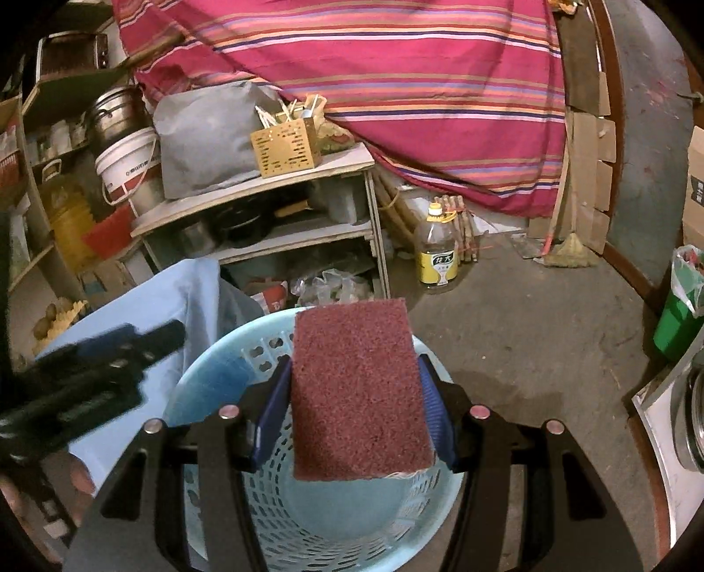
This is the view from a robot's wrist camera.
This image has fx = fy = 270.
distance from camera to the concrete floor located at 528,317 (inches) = 32.4
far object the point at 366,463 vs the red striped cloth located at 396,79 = red striped cloth located at 396,79
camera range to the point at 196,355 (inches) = 11.7
